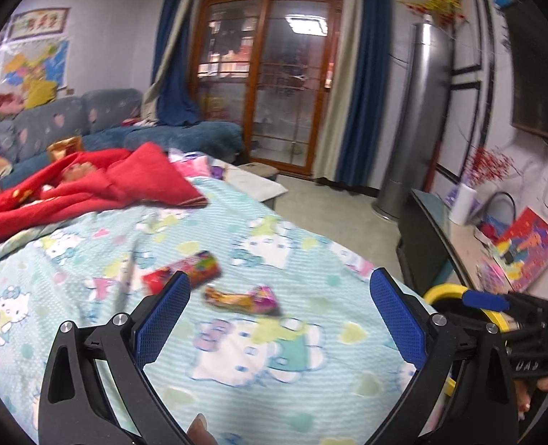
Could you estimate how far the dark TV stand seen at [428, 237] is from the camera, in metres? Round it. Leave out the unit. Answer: 0.9
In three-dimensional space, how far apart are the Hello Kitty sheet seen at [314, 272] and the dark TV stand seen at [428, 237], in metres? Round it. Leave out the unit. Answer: 0.9
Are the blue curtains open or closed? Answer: Open
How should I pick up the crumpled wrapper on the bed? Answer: Pinch it gently from above, taking care not to snag the sheet underneath.
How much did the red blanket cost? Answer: I can't tell the red blanket's price from the photo.
